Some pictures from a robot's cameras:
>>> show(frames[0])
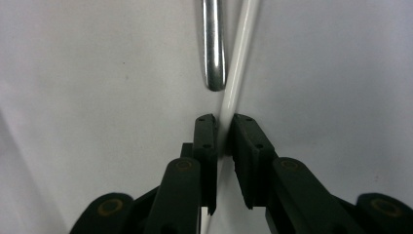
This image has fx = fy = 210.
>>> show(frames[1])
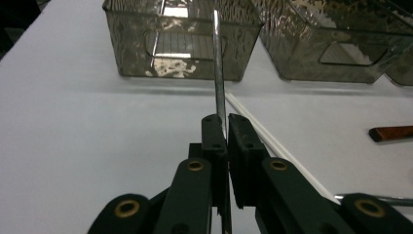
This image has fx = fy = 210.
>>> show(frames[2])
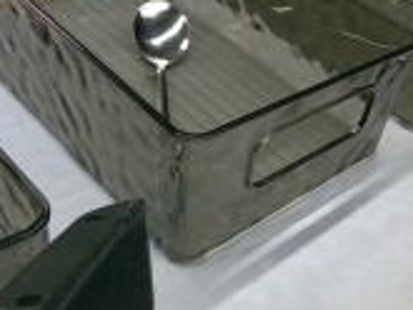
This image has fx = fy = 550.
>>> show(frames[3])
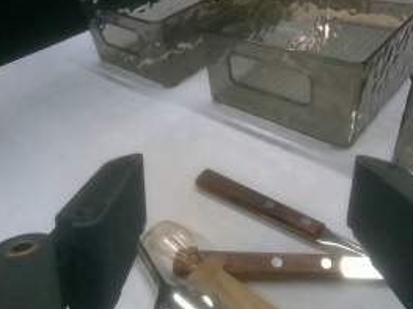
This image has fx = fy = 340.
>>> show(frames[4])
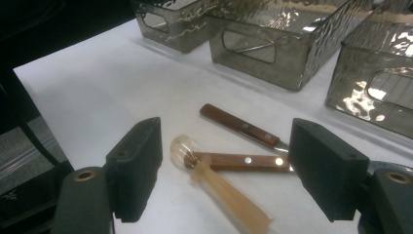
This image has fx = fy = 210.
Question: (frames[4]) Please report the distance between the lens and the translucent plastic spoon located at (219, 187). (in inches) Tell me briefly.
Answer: That's 7.0 inches.

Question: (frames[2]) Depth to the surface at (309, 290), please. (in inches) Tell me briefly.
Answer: 9.5 inches, roughly.

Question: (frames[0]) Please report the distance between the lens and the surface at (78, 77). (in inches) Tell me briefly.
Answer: Maybe 4.3 inches.

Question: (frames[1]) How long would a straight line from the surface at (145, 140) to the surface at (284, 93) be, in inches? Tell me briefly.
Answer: About 7.0 inches, straight-line.

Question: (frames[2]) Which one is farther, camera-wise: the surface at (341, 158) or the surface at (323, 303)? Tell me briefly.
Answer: The surface at (341, 158), by depth.

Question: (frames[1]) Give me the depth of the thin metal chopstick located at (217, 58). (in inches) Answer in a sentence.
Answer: The thin metal chopstick located at (217, 58) sits about 5.3 inches away.

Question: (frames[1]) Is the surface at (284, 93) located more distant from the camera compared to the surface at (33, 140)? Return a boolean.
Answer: True

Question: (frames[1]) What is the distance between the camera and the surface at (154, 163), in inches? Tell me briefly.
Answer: 7.1 inches or so.

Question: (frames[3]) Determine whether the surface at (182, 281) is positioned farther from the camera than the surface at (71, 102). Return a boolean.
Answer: False

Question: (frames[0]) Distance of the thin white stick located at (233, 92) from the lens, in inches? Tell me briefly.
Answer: Around 4.1 inches.

